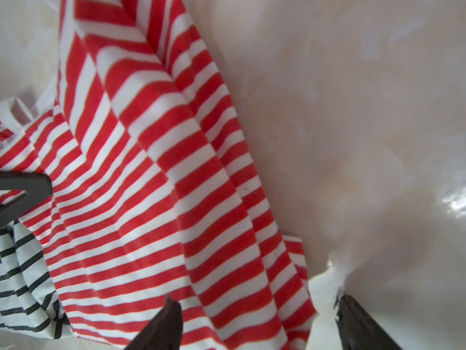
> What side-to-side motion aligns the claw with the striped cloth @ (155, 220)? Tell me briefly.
About 5.6 cm left, I think.
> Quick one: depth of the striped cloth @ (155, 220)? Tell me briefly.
Approximately 12.0 cm.
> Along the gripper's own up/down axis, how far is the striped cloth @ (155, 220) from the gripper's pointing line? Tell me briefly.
Should be 1.8 cm up.
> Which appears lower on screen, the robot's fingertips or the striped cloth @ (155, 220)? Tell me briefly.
In the frame, the robot's fingertips appear lower than the striped cloth @ (155, 220).
